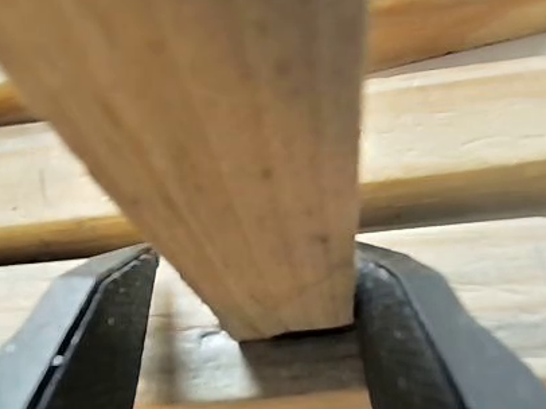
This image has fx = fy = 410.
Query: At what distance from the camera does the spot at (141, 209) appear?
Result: About 2.0 in.
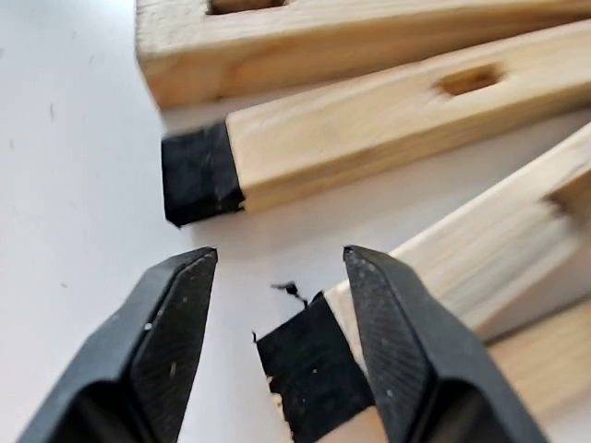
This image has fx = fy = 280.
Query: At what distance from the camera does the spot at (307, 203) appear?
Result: About 4.7 in.
